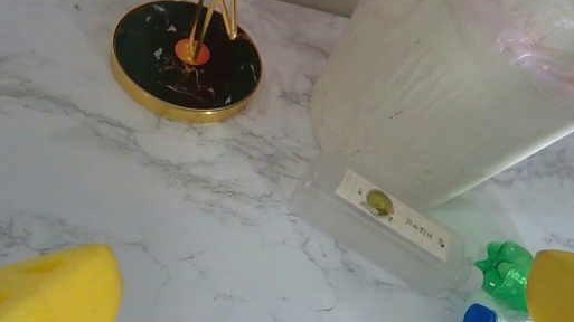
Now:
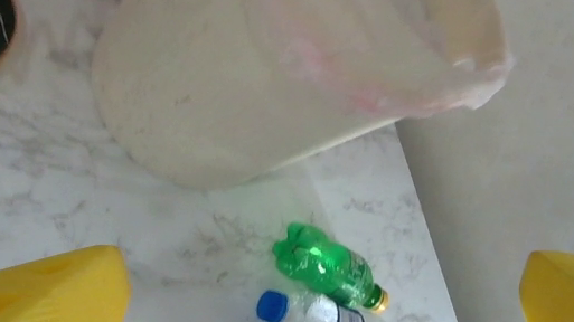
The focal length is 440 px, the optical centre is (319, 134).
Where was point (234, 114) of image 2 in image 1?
[439, 107]
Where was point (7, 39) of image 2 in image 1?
[256, 81]
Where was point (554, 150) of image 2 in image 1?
out of view
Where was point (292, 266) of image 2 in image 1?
[496, 284]
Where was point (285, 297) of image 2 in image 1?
[493, 313]
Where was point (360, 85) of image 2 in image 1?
[561, 50]
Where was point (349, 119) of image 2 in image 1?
[552, 92]
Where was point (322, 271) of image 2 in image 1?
hidden
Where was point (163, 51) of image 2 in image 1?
[377, 64]
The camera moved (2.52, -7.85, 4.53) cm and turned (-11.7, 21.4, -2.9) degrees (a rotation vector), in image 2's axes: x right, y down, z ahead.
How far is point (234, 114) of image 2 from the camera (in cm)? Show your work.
Same point in image 1: (439, 107)
Lens distortion: small
With the camera's turn undone = (439, 107) rotated by (11.7, -21.4, 2.9) degrees = (276, 18)
Shift in y = 18 − 114 = -96 px
Pixels from centre = 18 − 134 = -116 px
Depth = (focal length × move down − pixels from centre × move ahead) ÷ shift = (440 × (-7.85) − (-116) × 4.53) ÷ (-96) = (-3454 − (-525.48)) ÷ (-96) = -2928.52 ÷ (-96) = 30.5 cm
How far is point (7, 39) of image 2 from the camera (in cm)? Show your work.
Same point in image 1: (256, 81)
Lens distortion: small
With the camera's turn undone = (256, 81) rotated by (11.7, -21.4, 2.9) degrees = (66, -38)
Shift in y = -38 − 39 = -77 px
Pixels from centre = -38 − 134 = -172 px
Depth = (focal length × move down − pixels from centre × move ahead) ÷ shift = (440 × (-7.85) − (-172) × 4.53) ÷ (-77) = (-3454 − (-779.16)) ÷ (-77) = -2674.84 ÷ (-77) = 34.7 cm
